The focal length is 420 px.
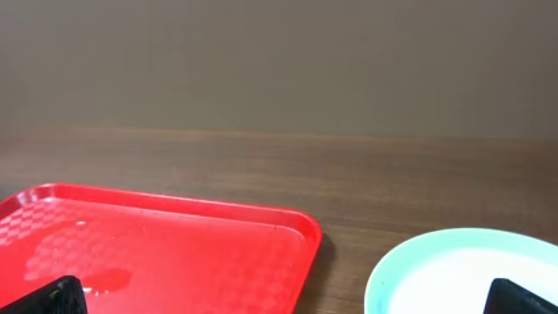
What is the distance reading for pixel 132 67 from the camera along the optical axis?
70.2 centimetres

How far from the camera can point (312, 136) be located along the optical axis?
25.18 inches

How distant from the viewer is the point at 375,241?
1.313ft

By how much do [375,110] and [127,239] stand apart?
37.8cm

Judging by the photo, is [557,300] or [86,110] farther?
[86,110]

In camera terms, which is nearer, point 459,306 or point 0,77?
point 459,306

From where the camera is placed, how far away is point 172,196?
0.486 m

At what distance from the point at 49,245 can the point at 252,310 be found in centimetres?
24.9

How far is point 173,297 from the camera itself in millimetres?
358

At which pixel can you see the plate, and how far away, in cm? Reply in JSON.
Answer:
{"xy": [443, 300], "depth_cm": 31.8}

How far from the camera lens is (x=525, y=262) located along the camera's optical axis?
33.4cm

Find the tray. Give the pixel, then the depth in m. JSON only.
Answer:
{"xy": [162, 262], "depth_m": 0.402}

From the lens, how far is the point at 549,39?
1.644 feet

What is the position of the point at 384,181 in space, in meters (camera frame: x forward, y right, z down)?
(0.500, 0.127, 0.029)

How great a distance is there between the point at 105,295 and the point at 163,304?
57mm

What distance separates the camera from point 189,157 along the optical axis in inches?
24.25

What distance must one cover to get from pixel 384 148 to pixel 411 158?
0.152 feet

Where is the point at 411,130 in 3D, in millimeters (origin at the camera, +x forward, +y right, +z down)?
(607, 194, -40)

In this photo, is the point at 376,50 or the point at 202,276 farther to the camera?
the point at 376,50
